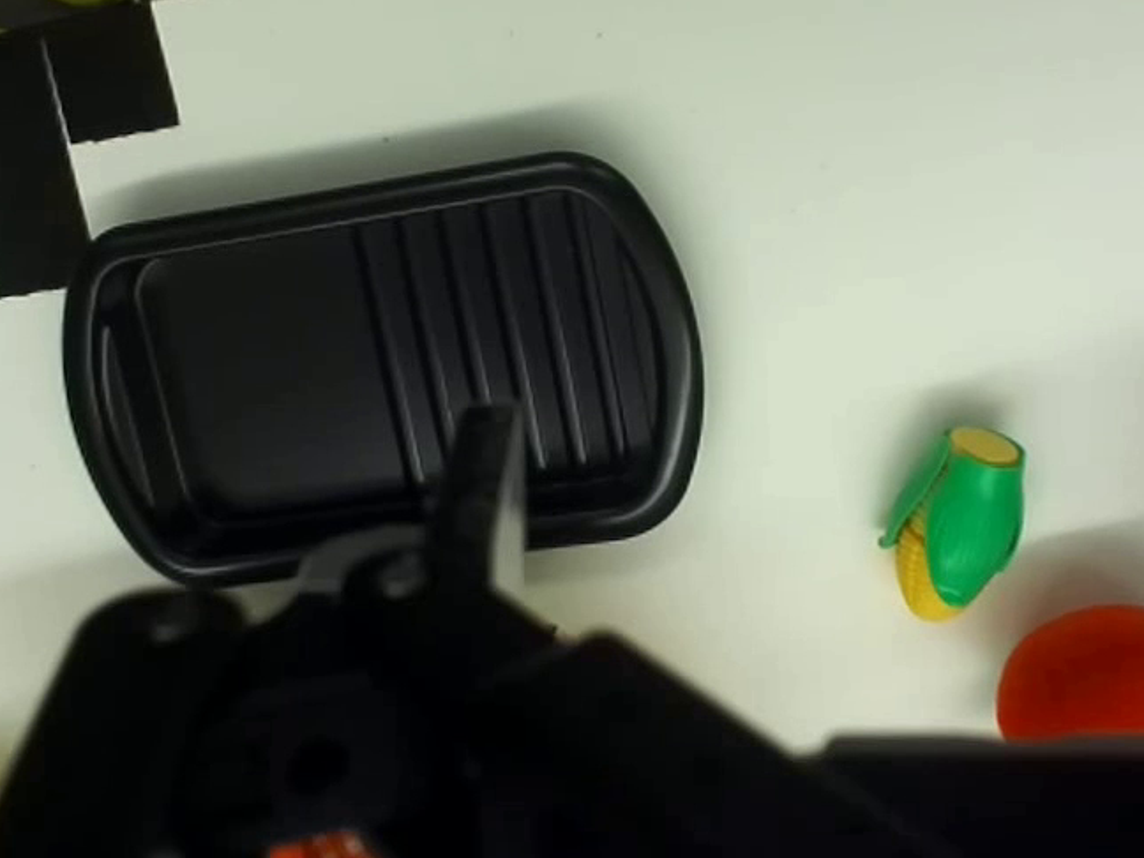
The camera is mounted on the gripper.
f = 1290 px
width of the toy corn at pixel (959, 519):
46 millimetres
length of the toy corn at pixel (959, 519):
72 millimetres
